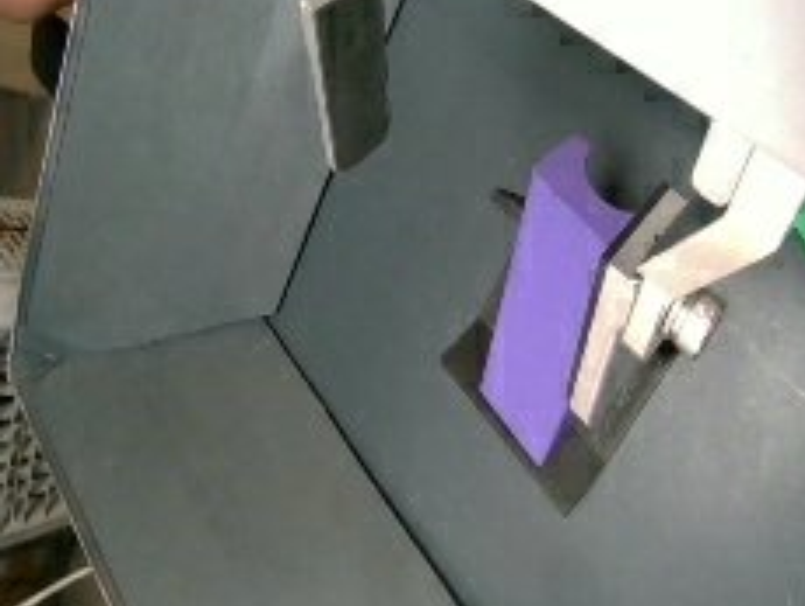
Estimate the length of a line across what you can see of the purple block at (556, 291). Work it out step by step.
True size ~ 14.9 cm
Opposite edges: (519, 441), (586, 173)
Size in pixels = sqrt((586 - 519)**2 + (441 - 173)**2) = 276 px
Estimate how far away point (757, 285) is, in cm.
31.8
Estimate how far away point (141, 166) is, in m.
0.46
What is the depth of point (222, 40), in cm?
42.5
